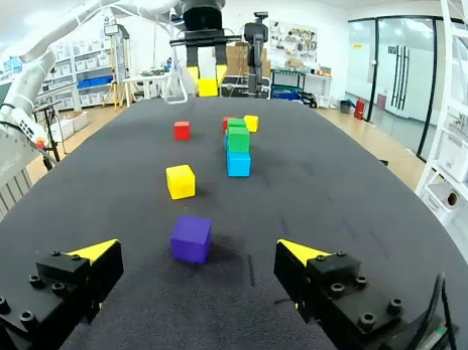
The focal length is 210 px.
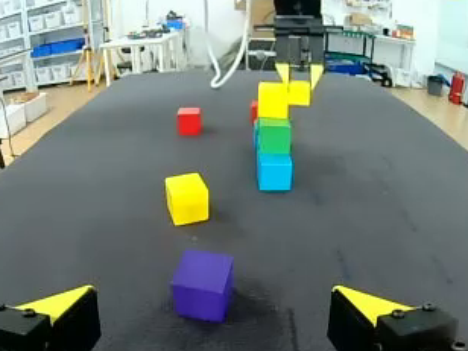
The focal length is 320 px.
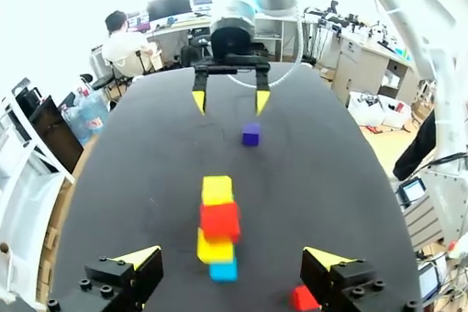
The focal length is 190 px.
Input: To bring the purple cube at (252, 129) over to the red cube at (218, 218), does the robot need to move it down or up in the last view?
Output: down
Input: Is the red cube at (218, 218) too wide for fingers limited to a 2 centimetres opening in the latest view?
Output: yes
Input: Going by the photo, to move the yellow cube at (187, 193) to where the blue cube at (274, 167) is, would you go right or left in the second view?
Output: right
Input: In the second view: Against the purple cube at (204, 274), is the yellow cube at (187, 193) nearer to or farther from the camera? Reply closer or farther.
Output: farther
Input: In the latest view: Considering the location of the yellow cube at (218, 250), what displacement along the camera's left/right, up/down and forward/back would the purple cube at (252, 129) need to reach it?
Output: left by 5.0 centimetres, then down by 16.0 centimetres, then back by 17.9 centimetres
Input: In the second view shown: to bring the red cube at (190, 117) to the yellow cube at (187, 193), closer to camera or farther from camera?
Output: closer
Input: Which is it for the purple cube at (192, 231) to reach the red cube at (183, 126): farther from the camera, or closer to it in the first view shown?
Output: farther
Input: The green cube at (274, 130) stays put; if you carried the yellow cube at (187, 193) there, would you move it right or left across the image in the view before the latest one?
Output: right
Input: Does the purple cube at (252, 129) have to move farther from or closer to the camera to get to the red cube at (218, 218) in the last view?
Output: closer
